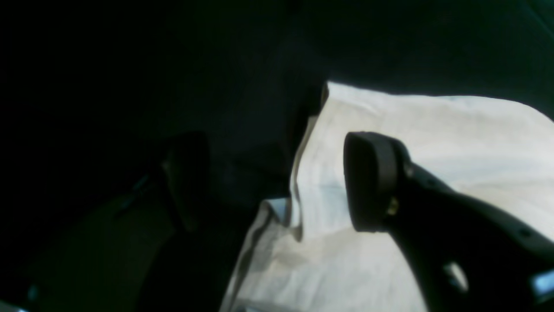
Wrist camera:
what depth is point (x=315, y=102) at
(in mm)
177 mm.
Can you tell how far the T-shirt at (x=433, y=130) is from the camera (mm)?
175 mm.
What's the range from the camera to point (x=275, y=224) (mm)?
169 mm.
